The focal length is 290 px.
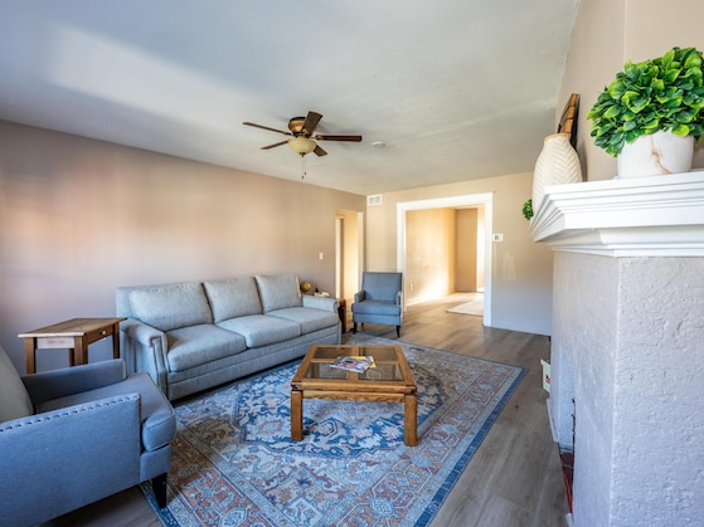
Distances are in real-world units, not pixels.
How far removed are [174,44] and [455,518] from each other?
9.24 ft

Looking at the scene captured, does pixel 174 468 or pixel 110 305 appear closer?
pixel 174 468

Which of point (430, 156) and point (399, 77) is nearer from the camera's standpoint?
point (399, 77)

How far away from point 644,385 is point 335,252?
488 cm

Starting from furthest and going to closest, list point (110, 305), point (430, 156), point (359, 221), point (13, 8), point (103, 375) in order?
1. point (359, 221)
2. point (430, 156)
3. point (110, 305)
4. point (103, 375)
5. point (13, 8)

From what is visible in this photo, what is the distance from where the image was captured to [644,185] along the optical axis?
65cm

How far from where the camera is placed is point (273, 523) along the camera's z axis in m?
1.36

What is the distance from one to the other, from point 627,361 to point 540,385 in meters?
2.41

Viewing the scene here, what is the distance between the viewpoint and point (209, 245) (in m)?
3.65

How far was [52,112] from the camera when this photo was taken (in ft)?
7.27

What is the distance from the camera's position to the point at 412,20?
4.80ft

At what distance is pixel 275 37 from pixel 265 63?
24cm

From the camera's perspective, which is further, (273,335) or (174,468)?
(273,335)

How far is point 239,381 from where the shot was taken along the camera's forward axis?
2.79m

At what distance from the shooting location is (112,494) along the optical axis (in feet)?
4.57

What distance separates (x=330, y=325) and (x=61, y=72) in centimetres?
314

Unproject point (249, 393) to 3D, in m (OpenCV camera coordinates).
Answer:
(-0.91, 1.15, 2.57)

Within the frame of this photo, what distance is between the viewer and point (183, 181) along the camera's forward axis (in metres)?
3.39

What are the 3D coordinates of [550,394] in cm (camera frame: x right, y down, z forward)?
(149, 99, 228)

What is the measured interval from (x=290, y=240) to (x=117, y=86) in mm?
2913

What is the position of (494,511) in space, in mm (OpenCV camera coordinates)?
(689, 1214, 1475)

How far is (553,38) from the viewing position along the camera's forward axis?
5.29 feet

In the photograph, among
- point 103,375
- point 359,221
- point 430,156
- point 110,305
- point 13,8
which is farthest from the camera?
point 359,221
